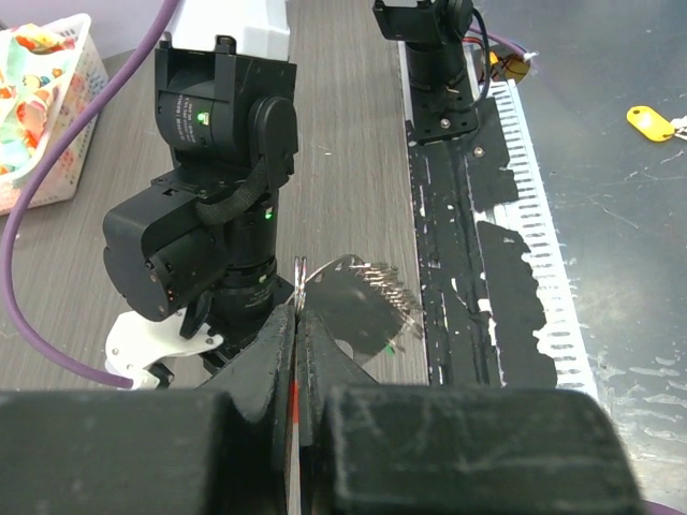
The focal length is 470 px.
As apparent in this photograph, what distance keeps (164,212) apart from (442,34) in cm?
37.5

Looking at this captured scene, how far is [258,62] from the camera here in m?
0.250

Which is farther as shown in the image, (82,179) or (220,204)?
(82,179)

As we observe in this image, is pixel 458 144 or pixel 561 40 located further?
pixel 561 40

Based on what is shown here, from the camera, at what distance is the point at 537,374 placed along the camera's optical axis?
398 mm

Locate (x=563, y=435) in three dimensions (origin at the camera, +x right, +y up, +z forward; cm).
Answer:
(1.5, -1.3, 3.4)

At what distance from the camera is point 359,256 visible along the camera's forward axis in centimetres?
49.6

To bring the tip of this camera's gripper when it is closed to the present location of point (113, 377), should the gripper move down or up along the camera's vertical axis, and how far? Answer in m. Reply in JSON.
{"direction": "down", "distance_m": 0.064}

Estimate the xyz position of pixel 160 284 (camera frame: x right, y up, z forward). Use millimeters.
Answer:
(-98, -15, 239)

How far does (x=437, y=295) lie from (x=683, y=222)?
0.218m

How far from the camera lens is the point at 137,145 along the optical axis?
69.3 cm

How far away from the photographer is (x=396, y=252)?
0.488m

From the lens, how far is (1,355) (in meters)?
0.562

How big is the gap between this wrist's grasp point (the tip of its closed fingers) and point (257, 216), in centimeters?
15.9

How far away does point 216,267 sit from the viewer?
276mm

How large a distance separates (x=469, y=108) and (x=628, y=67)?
16.6 cm

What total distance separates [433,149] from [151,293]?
384mm

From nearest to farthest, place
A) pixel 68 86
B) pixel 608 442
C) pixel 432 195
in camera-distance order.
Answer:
pixel 608 442 < pixel 432 195 < pixel 68 86

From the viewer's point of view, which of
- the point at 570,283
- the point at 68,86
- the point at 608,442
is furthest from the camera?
the point at 68,86

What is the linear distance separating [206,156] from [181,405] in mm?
264

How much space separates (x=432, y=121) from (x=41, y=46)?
0.664 metres

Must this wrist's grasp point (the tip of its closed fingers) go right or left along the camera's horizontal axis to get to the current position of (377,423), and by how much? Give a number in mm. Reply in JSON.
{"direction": "right", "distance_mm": 19}

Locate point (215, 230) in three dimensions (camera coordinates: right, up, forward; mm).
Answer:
(-78, 17, 274)

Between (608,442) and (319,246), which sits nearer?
(608,442)

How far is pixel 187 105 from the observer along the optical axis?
26.1cm

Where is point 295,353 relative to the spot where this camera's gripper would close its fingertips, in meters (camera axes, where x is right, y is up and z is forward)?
(0.005, -0.004, -0.041)

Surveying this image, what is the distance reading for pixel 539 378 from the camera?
39.6 centimetres
